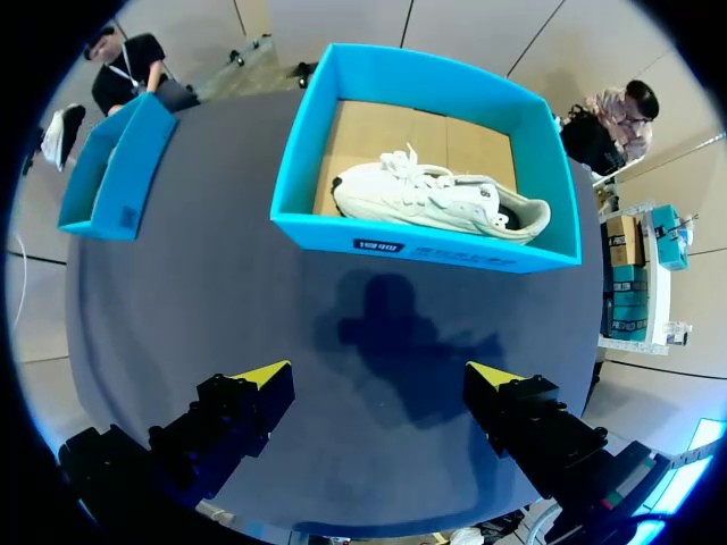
Find the distance between the spot at pixel (x=514, y=100) and the spot at pixel (x=529, y=244). I need it in centimetres. Number only.
Answer:
26.5
What's the distance between the spot at pixel (x=218, y=240) and the spot at pixel (x=358, y=254) (centimetres)? Number only.
Answer:
23.5
Would the spot at pixel (x=218, y=240) be more than 57 cm from the camera in this shot? (yes/no)
Answer:
No
Estimate depth: the spot at pixel (x=514, y=100). I need it in centimetres. Number only.
Answer:
28.3
Now find how far the spot at pixel (x=284, y=275) is from the spot at pixel (x=454, y=365). I need it in centimetres. Number only.
Answer:
29.5
Camera-to-spot at pixel (x=529, y=244) range (centimetres)? Number only.
Answer:
34.6
